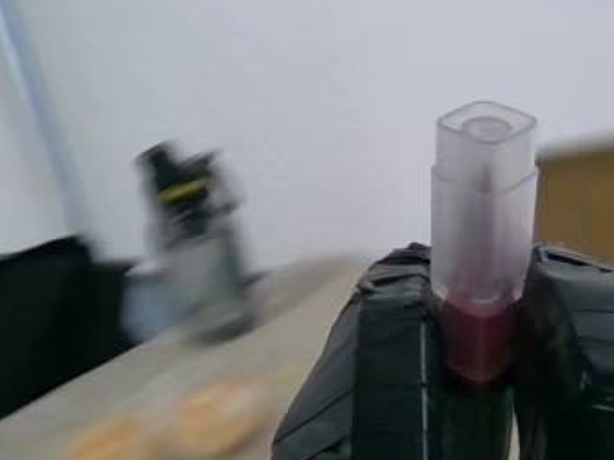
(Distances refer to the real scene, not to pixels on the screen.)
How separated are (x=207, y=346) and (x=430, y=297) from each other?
758 millimetres

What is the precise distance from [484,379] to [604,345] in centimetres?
1.8

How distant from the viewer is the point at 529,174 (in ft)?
0.246

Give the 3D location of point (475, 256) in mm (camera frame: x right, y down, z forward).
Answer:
(18, 3, 76)

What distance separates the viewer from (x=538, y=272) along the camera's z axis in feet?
0.252

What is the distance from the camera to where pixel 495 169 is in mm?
72

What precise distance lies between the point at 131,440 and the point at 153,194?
33.7cm

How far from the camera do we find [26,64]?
3.958 feet

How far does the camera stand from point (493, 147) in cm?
7.1

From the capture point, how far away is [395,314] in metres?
0.074

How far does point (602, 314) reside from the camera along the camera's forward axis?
0.224 ft

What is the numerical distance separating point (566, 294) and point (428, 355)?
0.054ft

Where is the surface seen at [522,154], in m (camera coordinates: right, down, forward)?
(0.023, -0.008, 0.073)

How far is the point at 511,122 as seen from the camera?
7.3 cm

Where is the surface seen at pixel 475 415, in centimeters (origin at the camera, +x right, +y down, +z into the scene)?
(1.9, 2.1, 8.0)

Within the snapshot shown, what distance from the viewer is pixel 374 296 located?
79 mm
